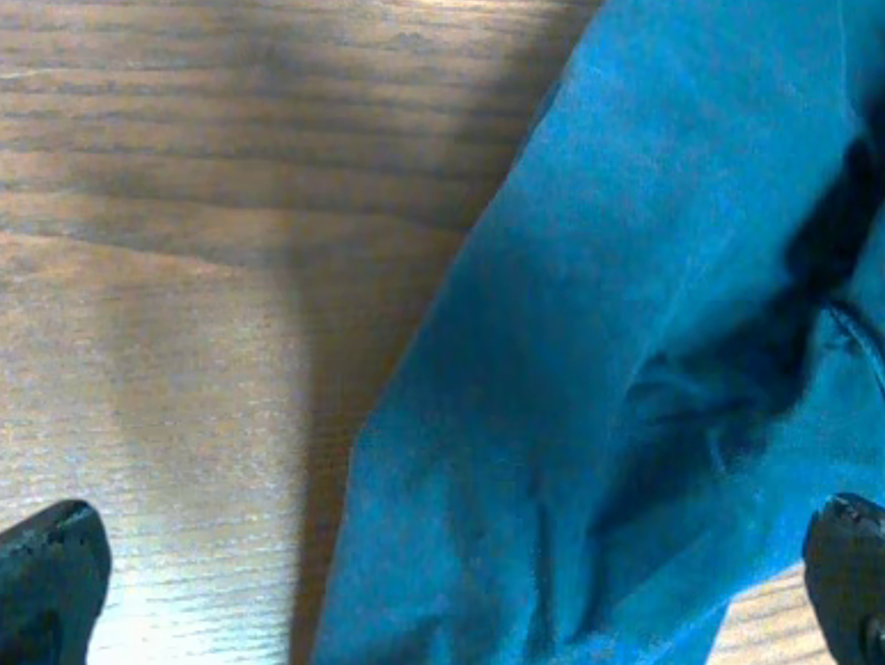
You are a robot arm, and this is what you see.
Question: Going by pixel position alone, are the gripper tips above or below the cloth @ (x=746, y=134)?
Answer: below

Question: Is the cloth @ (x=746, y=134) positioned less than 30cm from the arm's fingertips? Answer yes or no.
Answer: yes

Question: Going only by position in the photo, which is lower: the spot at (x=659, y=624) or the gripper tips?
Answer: the spot at (x=659, y=624)

